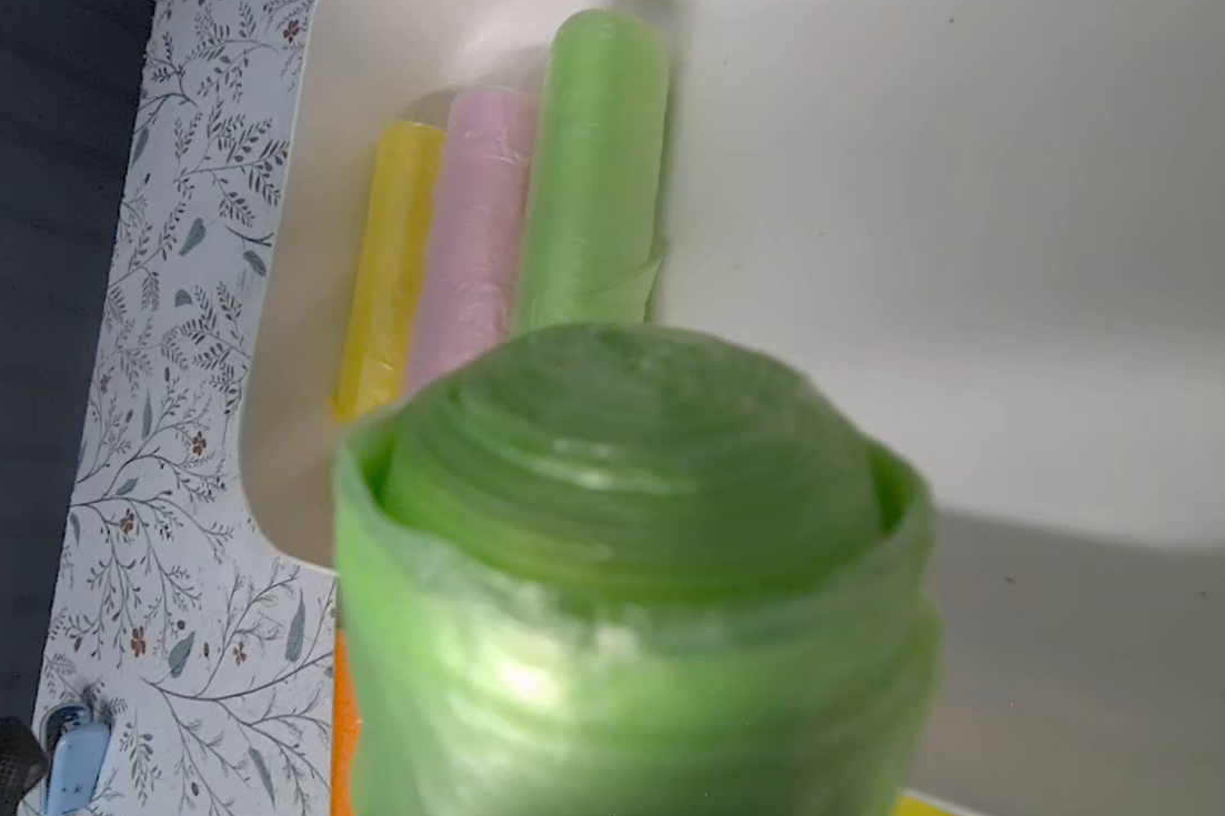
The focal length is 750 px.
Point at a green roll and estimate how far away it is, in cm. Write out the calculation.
Position in the image: (589, 268)
Edge pixels: (532, 168), (658, 182)
Size in the image = √((658 - 532)² + (182 - 168)²) = 127 px
True size ≈ 4.6 cm
Distance from the camera = focal length × true size / size in the image = 750 × 4.6 / 127 = 27.2 cm
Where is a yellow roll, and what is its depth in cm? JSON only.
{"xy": [403, 175], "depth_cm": 32.4}
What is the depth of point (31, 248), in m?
0.57
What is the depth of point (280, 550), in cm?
28.8
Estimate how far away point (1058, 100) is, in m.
0.23
